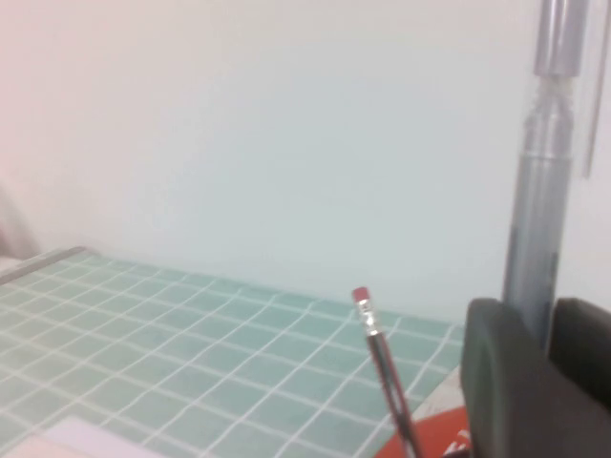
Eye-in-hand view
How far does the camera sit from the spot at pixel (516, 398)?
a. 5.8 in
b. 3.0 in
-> b
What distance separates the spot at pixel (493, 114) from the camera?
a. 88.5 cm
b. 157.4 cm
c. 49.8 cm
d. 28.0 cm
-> c
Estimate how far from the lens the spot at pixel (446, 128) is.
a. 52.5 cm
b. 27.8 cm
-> a
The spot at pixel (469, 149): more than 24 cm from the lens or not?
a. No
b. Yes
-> b
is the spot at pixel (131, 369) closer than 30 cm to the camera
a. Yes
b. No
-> b
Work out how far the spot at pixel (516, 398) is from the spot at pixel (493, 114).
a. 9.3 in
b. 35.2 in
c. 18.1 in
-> c
